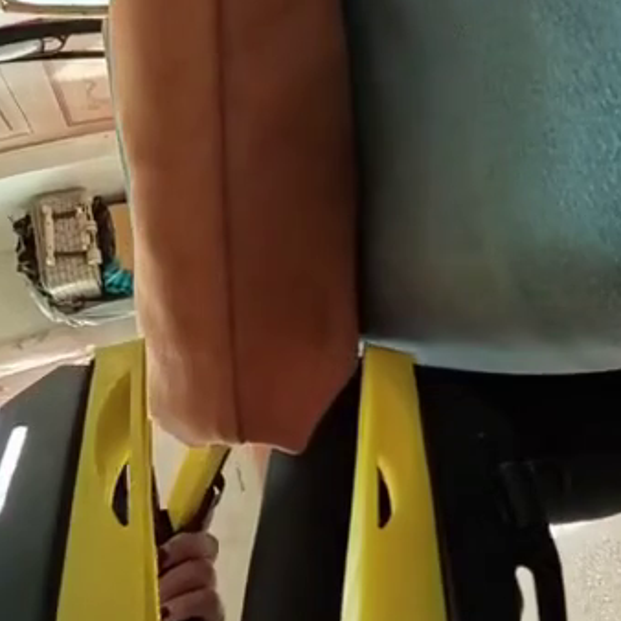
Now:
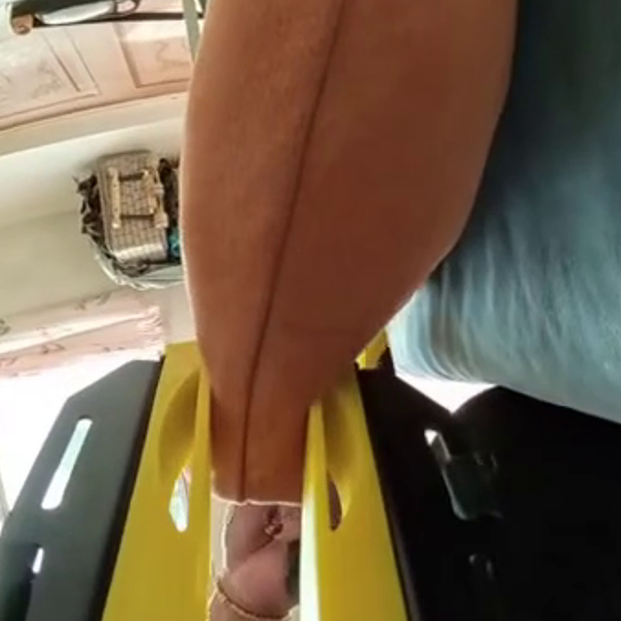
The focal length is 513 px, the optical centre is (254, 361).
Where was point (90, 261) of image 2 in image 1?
[26, 300]
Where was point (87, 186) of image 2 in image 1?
[22, 225]
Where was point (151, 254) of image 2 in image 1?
[85, 290]
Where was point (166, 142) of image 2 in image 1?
[99, 180]
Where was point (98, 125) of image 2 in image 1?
[31, 164]
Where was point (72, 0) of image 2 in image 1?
[2, 39]
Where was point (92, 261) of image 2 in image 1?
[28, 300]
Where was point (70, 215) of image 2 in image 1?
[6, 255]
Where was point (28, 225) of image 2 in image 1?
out of view
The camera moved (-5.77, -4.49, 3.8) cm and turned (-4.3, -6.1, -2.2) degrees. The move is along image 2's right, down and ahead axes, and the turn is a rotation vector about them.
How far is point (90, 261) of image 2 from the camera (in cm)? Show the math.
Same point in image 1: (26, 300)
Lens distortion: too large to triangulate
Depth by eye: about 367.1 cm
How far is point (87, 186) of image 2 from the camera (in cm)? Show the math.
Same point in image 1: (22, 225)
Lens distortion: too large to triangulate
Depth by eye: about 299.1 cm
